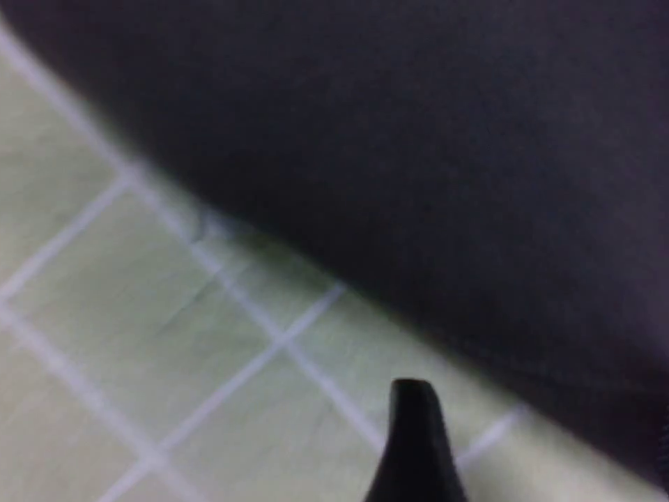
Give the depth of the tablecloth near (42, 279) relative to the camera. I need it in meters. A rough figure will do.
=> 0.14 meters
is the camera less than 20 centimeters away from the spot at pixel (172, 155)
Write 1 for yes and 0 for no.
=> 1
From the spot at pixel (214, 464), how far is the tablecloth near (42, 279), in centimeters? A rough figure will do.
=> 6 centimeters
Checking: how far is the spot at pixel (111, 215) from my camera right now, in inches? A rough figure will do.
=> 6 inches
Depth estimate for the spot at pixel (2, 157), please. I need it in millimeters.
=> 138 millimeters
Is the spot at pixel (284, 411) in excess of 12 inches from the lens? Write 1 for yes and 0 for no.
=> 0
